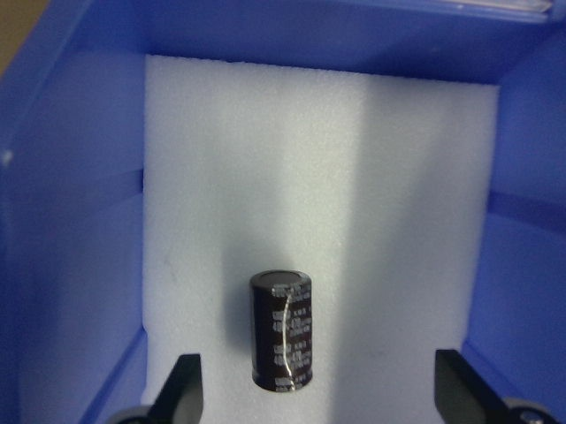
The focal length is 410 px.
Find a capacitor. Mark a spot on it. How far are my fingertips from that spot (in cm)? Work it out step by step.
Where the fingertips would meet: pixel (316, 362), depth ≈ 16.0 cm
Capacitor: pixel (281, 313), depth ≈ 19.4 cm
Forward = object depth − fingertip depth = 19.4 − 16.0 = 3.4 cm
Right of the fingertips ≈ -1.4 cm
Down from the fingertips ≈ -1.1 cm
Total distance = √(forward² + right² + down²) = √(3.4² + (-1.4)² + (-1.1)²) = 3.8 cm
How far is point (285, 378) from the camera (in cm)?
20.0
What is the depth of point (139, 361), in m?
0.209
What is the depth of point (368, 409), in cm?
23.9
